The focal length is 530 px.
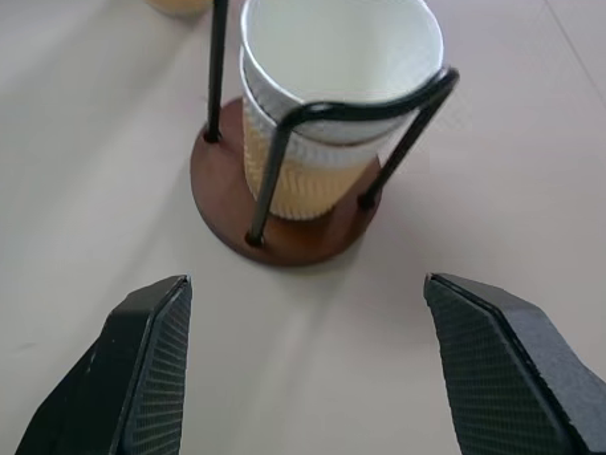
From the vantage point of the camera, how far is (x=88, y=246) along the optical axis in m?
0.262

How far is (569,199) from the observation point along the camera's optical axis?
1.083 feet

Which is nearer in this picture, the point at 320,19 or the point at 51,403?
the point at 51,403

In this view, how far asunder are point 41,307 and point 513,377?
0.772ft

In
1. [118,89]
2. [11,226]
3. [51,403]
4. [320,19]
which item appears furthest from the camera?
[118,89]

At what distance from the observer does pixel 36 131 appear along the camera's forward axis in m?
0.278

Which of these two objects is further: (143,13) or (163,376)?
(143,13)

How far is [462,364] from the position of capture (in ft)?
0.298

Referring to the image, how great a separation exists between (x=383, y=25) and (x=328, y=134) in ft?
0.201

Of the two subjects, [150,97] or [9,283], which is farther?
[150,97]

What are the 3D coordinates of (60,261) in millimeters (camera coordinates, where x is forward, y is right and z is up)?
(256, -123, -17)

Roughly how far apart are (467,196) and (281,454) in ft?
0.581

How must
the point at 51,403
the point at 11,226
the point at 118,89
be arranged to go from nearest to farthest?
the point at 51,403, the point at 11,226, the point at 118,89

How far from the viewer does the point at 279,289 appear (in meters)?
0.274

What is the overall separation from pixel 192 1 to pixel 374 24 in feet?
0.496

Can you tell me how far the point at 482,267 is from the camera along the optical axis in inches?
11.81

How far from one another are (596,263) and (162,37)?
0.290m

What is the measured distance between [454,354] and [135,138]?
24.0 centimetres

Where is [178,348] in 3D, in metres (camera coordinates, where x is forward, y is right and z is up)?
(0.085, -0.021, -0.020)

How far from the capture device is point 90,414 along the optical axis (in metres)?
0.061

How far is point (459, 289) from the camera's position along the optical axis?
9.6 cm

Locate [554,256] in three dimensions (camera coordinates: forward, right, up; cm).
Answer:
(31.3, 14.3, -1.7)

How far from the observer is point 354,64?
23.0 cm
